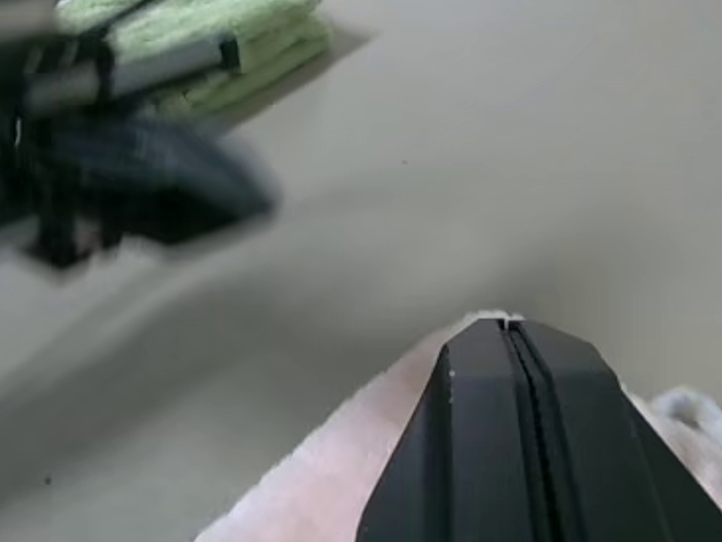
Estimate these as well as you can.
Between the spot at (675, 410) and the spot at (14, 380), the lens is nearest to the spot at (675, 410).
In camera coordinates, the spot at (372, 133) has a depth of 39 centimetres.
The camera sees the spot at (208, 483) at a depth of 25 centimetres.
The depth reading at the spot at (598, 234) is 29 centimetres.
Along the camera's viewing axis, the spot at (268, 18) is 46 centimetres out.
